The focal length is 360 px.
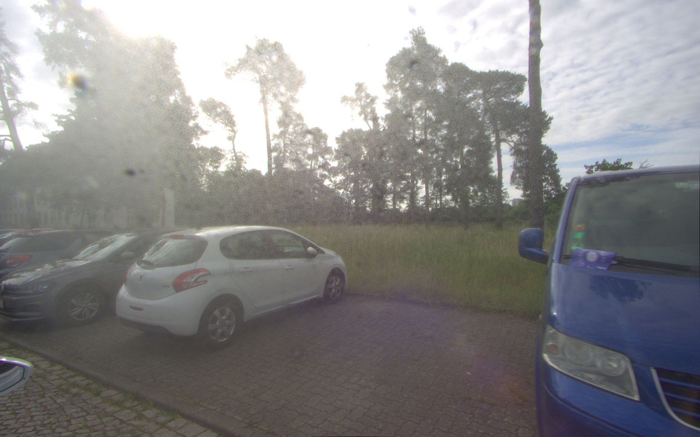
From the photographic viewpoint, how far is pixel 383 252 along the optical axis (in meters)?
11.2

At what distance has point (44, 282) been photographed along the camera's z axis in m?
5.34

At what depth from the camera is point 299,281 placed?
5767 mm

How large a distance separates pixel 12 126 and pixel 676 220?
140 feet

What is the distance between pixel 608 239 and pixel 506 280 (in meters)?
4.54

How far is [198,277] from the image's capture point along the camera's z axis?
4318 mm

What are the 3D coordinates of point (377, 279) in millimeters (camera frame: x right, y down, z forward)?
(577, 1133, 7728)

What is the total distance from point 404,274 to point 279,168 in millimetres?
60068

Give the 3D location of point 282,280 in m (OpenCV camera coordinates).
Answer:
(-1.02, 0.80, 5.40)

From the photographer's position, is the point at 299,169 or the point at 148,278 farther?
the point at 299,169

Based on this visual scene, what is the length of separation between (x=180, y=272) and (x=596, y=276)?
4137mm

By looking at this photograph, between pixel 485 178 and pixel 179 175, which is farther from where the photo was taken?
pixel 485 178

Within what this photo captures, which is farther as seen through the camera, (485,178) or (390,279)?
(485,178)

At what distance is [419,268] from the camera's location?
8.81 m

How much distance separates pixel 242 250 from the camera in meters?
5.11

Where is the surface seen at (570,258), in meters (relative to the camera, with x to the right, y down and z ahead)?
(1.40, 0.20, 2.28)

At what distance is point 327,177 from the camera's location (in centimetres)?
5930

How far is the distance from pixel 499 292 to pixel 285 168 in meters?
62.5

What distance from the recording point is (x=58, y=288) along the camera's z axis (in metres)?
5.45

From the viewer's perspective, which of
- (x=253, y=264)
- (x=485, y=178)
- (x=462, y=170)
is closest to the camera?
(x=253, y=264)

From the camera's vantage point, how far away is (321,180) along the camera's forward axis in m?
57.3

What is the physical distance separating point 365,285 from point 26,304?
5532 millimetres

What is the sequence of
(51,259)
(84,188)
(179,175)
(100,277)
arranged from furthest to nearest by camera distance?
(179,175), (84,188), (51,259), (100,277)
